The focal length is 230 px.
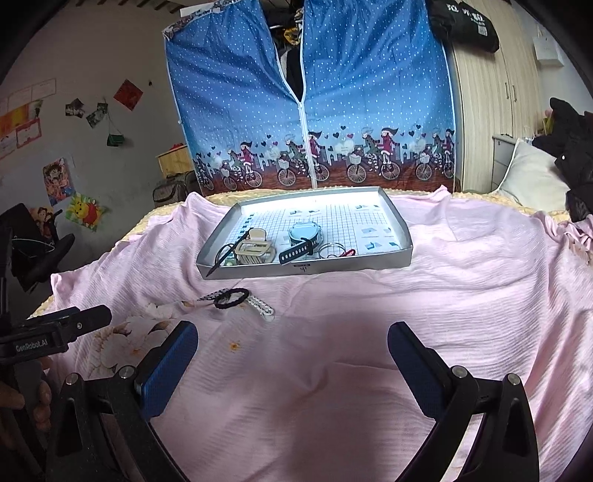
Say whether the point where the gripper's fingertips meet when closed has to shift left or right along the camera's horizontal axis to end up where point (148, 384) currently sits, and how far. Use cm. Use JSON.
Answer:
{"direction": "left", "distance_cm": 5.0}

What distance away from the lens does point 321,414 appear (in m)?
0.153

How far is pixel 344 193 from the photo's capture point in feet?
1.614

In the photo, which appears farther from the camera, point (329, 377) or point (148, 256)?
point (148, 256)

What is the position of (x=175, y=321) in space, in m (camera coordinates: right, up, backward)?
(-0.138, -0.074, -0.236)

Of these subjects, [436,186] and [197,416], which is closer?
[197,416]

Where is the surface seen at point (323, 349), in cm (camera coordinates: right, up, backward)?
(3.1, -9.1, -21.4)

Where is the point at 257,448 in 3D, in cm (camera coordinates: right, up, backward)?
(-2.8, -15.0, -13.2)

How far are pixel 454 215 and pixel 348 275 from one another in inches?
10.71

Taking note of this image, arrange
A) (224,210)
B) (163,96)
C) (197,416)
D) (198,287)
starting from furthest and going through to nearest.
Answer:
(163,96) → (224,210) → (198,287) → (197,416)

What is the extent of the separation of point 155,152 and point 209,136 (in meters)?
1.516

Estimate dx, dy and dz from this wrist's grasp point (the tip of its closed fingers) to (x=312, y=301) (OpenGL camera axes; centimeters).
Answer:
(2.4, -1.7, -14.8)

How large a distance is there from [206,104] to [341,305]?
1294 mm

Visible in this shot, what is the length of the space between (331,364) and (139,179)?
2.558m

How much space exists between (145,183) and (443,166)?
8.576 feet

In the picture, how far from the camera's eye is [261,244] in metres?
0.372

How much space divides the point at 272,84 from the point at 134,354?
46.19 inches

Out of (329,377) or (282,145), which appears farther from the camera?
(282,145)

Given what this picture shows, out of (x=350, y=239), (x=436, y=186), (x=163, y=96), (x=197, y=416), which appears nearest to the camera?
(x=197, y=416)

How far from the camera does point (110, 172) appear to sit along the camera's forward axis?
5.107ft

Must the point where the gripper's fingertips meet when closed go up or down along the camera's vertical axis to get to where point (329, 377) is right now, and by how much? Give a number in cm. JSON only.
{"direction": "down", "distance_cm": 7.0}

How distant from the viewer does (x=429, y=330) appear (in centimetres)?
20.1

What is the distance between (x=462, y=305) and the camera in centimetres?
21.1

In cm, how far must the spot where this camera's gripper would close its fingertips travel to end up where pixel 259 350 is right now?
10.4

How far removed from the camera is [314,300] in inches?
10.95

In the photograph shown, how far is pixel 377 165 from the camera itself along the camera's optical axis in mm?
972

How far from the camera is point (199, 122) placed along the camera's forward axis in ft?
3.519
